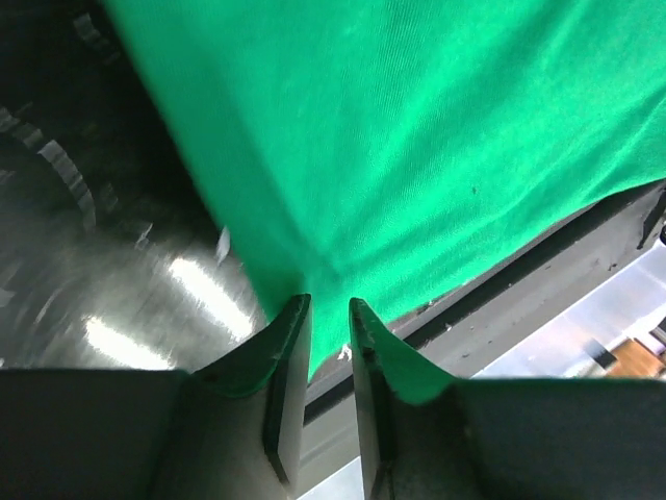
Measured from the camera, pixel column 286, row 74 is 3.8 inches away.
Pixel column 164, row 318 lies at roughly 5.2 inches from the camera.
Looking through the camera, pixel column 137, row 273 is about 4.6 inches away.
